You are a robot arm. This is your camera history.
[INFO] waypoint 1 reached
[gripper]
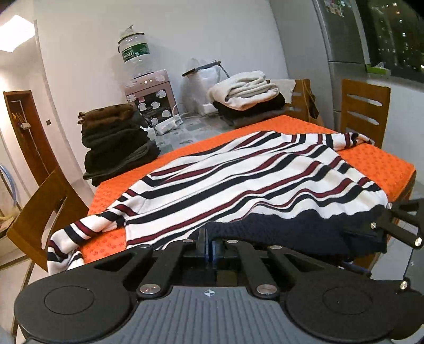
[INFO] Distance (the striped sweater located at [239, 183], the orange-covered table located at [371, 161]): 333 millimetres
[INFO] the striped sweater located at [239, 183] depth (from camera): 406 millimetres
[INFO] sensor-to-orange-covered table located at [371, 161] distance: 355 millimetres
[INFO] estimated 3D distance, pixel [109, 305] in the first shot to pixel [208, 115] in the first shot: 1102 millimetres
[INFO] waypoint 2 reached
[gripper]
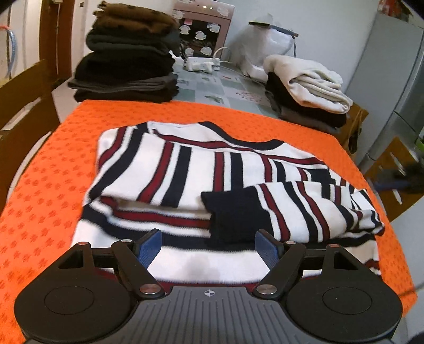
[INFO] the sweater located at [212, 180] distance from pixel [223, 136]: 131 millimetres
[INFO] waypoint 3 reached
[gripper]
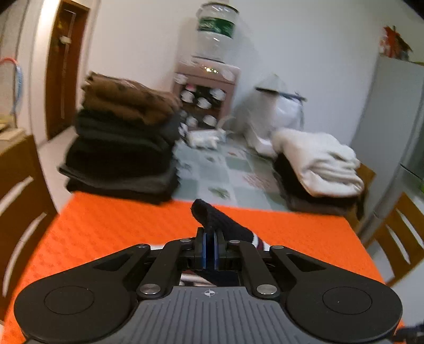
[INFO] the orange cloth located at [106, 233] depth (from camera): 328 millimetres
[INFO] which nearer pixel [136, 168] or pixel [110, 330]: Pixel [110, 330]
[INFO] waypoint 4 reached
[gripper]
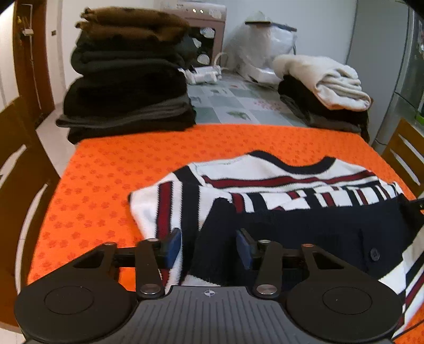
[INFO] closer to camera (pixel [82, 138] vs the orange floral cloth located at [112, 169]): The orange floral cloth located at [112, 169]
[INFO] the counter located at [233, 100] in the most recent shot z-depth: 567 millimetres
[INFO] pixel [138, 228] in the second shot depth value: 214 millimetres
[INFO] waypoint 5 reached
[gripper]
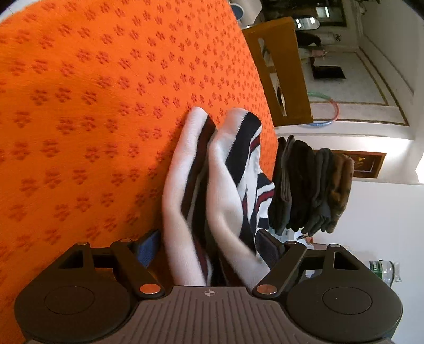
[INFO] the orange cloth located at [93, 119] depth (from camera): 117 millimetres
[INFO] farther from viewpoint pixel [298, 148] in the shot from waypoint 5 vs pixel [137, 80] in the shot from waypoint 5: Pixel [298, 148] in the shot from waypoint 5
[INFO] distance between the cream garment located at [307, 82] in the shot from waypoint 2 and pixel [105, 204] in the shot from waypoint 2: 597 millimetres
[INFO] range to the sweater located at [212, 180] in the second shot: 283 millimetres
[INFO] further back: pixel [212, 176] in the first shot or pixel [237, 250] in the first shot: Pixel [212, 176] in the first shot
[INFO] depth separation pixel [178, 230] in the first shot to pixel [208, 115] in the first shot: 734 millimetres
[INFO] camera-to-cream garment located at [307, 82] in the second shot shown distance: 485 millimetres
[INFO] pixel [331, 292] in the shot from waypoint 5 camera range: 51 millimetres
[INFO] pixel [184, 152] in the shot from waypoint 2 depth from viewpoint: 308 millimetres
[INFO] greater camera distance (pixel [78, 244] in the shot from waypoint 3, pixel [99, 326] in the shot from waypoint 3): Pixel [78, 244] in the shot from waypoint 3
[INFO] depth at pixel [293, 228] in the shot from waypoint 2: 242 millimetres
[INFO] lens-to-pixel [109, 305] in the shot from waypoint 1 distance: 47 millimetres
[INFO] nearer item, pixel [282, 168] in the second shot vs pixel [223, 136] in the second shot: Pixel [282, 168] in the second shot
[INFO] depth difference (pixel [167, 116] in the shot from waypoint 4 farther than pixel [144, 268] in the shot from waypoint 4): 282 millimetres
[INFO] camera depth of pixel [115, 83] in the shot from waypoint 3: 303 millimetres
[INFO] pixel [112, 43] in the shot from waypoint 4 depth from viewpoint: 241 millimetres
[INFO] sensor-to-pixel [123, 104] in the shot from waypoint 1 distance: 579 millimetres
